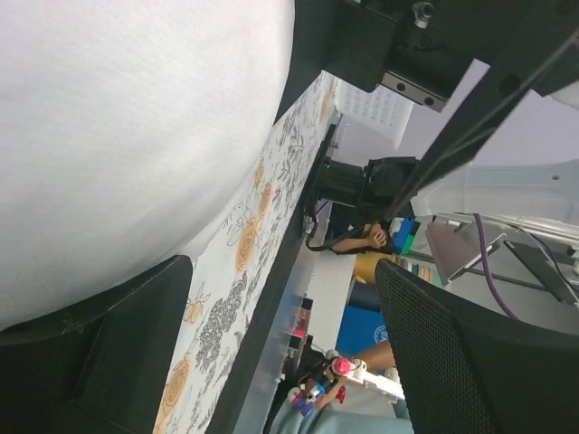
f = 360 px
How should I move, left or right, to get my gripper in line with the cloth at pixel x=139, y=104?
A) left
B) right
A
